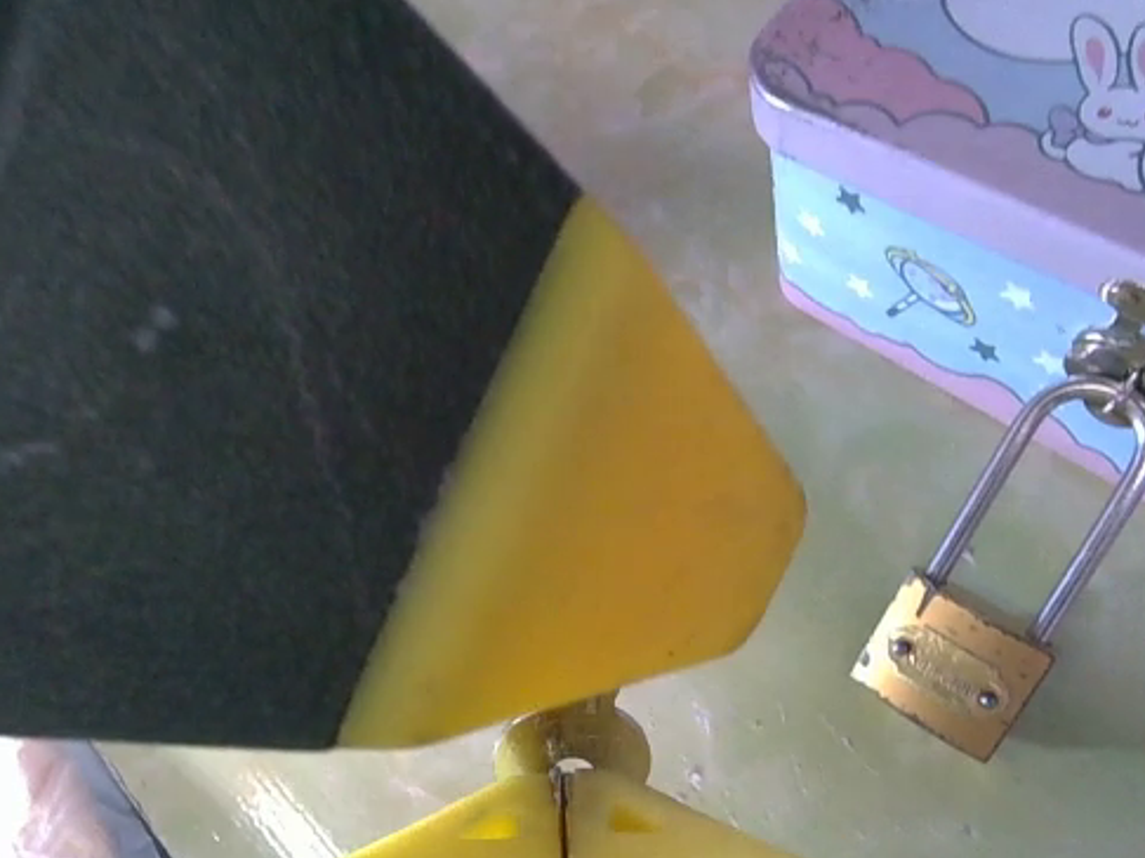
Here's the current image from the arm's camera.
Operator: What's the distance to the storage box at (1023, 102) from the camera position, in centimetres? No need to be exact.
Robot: 15 cm
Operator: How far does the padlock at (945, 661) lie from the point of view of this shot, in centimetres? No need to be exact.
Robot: 17 cm
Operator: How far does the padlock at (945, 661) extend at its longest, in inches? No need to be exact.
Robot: 3 in
